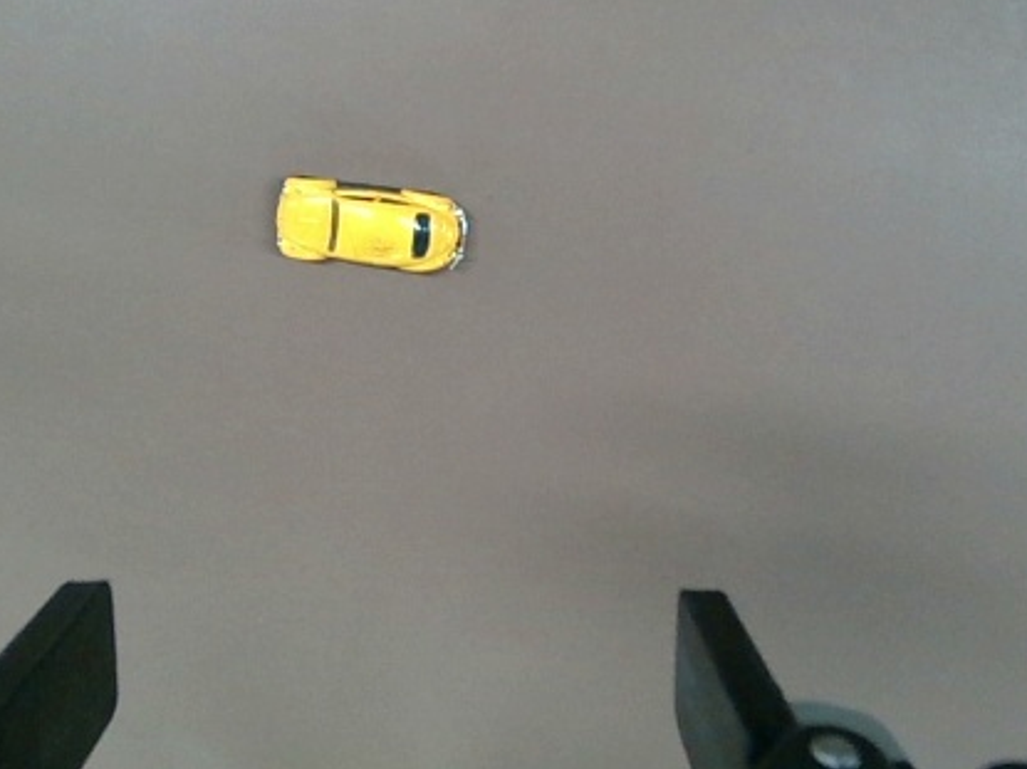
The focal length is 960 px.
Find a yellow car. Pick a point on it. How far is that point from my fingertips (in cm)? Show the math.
Where the fingertips would meet: at (403, 609), depth ≈ 16.4 cm
Yellow car: at (407, 231), depth ≈ 54.0 cm
Ahead = object depth - fingertip depth = 54.0 - 16.4 = 37.6 cm
Right of the fingertips ≈ -2.3 cm
Down from the fingertips ≈ -7.7 cm
Straight-line distance = √(ahead² + right² + down²) = √(37.6² + (-2.3)² + (-7.7)²) = 38.4 cm
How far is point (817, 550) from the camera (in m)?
0.596
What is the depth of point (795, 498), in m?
0.592
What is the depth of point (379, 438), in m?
0.594
